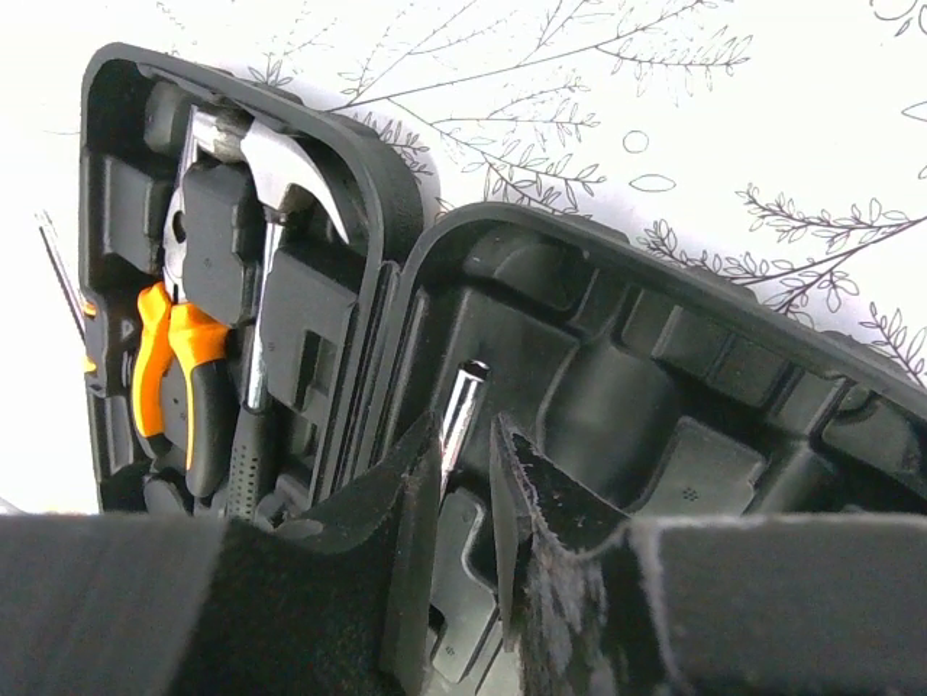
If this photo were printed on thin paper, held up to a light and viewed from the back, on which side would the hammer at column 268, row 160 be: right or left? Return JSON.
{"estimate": "right"}
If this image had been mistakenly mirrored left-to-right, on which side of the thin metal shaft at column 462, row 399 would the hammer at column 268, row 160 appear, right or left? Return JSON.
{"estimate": "right"}
